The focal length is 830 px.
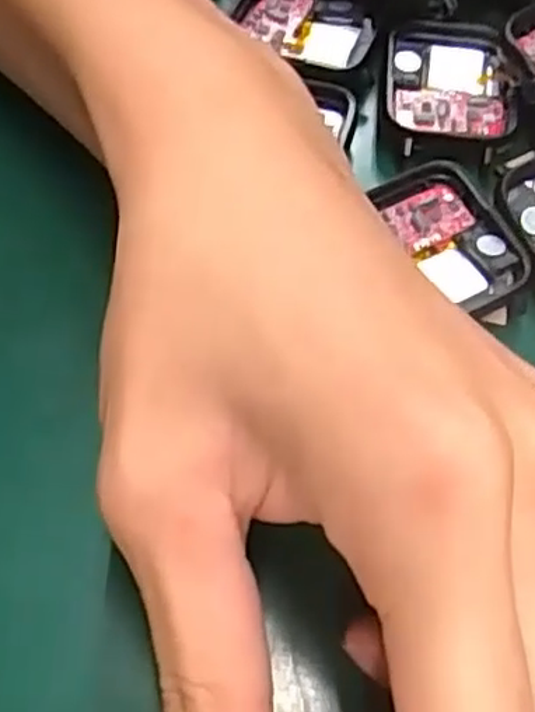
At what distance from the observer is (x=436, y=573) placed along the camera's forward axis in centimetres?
11.6

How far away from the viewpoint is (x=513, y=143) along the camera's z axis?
0.753ft

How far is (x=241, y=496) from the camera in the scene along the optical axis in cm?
14.2

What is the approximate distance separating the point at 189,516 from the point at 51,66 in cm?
11.4

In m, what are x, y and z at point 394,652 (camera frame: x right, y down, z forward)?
(0.019, 0.044, 0.120)

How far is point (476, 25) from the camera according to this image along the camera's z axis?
24.6 cm

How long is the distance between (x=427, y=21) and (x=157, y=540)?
6.93 inches

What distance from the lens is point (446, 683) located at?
11.8 centimetres

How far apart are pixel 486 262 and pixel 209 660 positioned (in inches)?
4.85

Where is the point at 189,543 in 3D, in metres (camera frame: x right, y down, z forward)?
(-0.013, 0.032, 0.140)

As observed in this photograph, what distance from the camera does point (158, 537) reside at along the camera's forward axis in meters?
0.139

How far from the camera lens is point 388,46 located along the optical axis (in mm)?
247

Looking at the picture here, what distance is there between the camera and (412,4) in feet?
0.803

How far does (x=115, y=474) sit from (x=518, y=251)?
12.0cm

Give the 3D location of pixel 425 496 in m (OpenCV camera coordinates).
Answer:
(0.022, 0.020, 0.116)

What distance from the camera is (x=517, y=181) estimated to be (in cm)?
22.0
